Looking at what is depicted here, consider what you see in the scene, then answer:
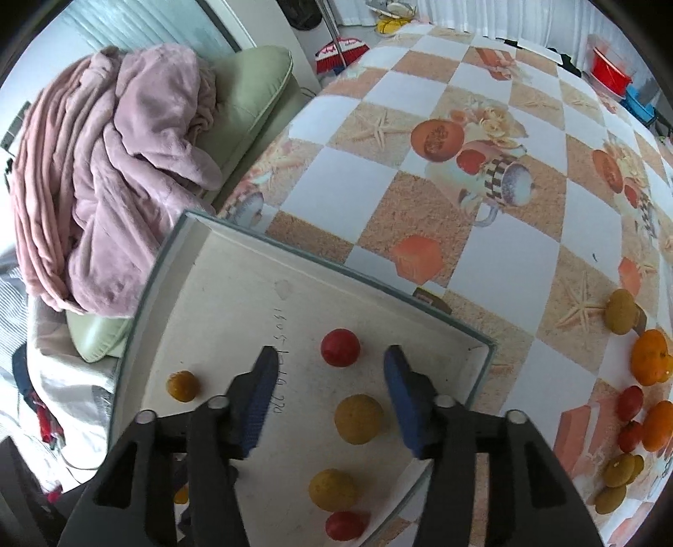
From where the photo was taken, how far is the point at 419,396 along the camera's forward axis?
3.12 inches

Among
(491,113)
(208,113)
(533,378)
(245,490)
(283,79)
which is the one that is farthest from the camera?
(283,79)

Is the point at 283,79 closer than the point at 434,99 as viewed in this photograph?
No

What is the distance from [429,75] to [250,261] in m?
0.252

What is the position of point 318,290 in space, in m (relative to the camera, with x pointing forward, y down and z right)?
(0.151, 0.002, -0.007)

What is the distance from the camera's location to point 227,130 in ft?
1.527

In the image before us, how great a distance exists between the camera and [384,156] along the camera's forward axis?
17.0cm

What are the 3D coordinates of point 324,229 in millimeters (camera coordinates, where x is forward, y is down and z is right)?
(168, -38, -4)

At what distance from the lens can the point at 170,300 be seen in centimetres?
17.8

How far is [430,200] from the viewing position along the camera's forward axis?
0.152m

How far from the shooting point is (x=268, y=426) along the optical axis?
13.7 centimetres

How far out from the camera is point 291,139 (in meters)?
0.196

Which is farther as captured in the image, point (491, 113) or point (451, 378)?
point (491, 113)

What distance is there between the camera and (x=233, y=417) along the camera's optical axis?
70 millimetres

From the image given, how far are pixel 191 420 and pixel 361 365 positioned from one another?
0.299 ft

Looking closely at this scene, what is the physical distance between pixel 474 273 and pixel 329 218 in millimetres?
99

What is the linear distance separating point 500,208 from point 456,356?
0.322ft
